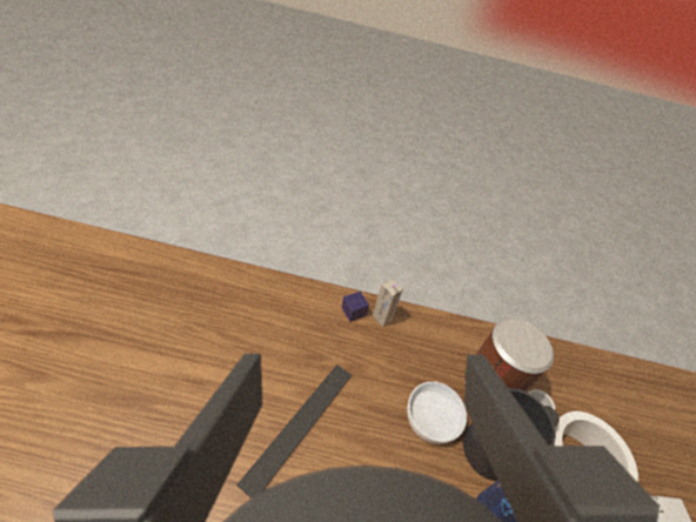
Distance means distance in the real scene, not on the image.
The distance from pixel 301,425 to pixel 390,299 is 7.5 inches.
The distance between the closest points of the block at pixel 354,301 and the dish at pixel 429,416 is 5.2 inches.
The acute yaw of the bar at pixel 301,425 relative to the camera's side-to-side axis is 54 deg.
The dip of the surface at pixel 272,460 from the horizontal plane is 0 deg.
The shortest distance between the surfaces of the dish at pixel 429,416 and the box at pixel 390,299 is 4.2 inches.
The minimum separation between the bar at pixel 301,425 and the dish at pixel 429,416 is 3.1 inches.
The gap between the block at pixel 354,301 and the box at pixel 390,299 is 0.3 inches.
